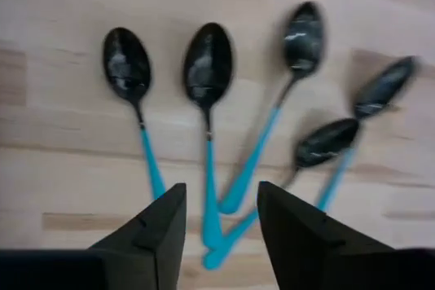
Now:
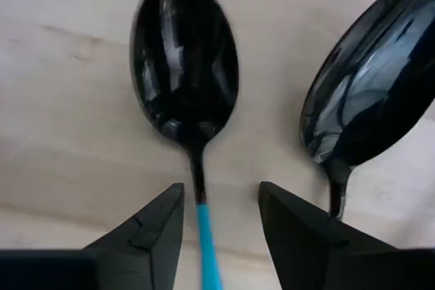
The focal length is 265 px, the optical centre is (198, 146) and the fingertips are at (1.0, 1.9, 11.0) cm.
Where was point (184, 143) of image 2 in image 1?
[129, 99]
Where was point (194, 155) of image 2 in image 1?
[135, 106]
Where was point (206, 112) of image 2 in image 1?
[138, 82]
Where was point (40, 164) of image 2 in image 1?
[57, 120]
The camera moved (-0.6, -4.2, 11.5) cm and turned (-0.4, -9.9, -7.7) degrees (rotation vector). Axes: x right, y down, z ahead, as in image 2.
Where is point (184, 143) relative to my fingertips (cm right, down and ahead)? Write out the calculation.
In image 1: (129, 99)
Lens distortion: small
Corrected for the turn = (129, 99) rotated by (0.4, 9.9, 7.7) degrees = (183, 93)
Parallax in y = 93 - 143 = -50 px
Pixels from centre = 93 - 146 = -53 px
Depth = (focal length * move down - pixels from centre * move ahead) / parallax = (265 * (-4.2) - (-53) * 11.5) / (-50) = (-1113 - (-609.5)) / (-50) = -503.5 / (-50) = 10.1 cm
Right of the camera = (x - centre x) * depth / focal length = (184 - 198) * 10.1 / 265 = -0.5 cm
Down from the camera = (y - centre y) * depth / focal length = (143 - 146) * 10.1 / 265 = -0.1 cm
From the fingertips = (right, down, depth) - fingertips = (-0.5, -0.1, 10.1) - (1.0, 1.9, 11.0) = (-1.5, -2.0, -0.9) cm
Between the fingers? no
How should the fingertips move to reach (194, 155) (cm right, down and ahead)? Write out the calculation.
In image 1: (135, 106)
Lens distortion: small
Corrected for the turn = (135, 106) rotated by (0.4, 9.9, 7.7) degrees = (188, 100)
Parallax in y = 100 - 155 = -55 px
Pixels from centre = 100 - 146 = -46 px
Depth = (focal length * move down - pixels from centre * move ahead) / parallax = (265 * (-4.2) - (-46) * 11.5) / (-55) = (-1113 - (-529)) / (-55) = -584 / (-55) = 10.6 cm
Right of the camera = (x - centre x) * depth / focal length = (194 - 198) * 10.6 / 265 = -0.2 cm
Down from the camera = (y - centre y) * depth / focal length = (155 - 146) * 10.6 / 265 = 0.4 cm
From the fingertips = (right, down, depth) - fingertips = (-0.2, 0.4, 10.6) - (1.0, 1.9, 11.0) = (-1.2, -1.5, -0.4) cm
Between the fingers? maybe
